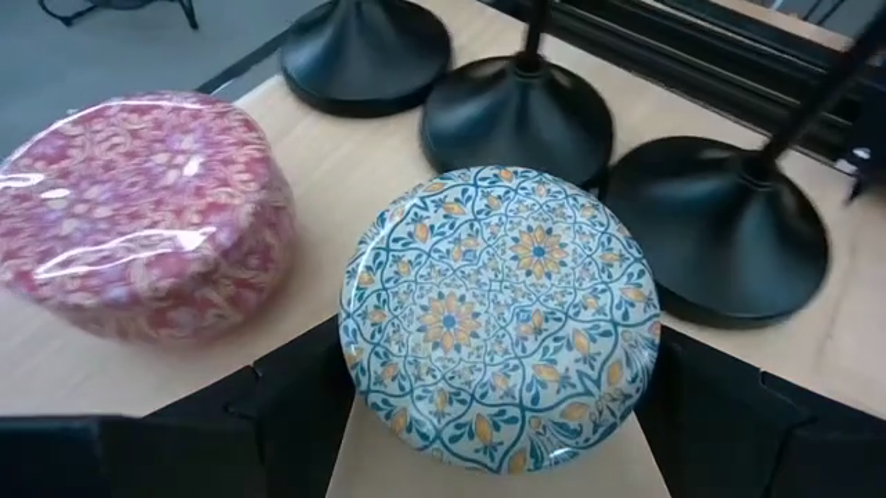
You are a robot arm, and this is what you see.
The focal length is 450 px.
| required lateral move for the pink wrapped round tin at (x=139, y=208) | Left. |
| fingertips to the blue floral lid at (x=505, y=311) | 1.0 in. |
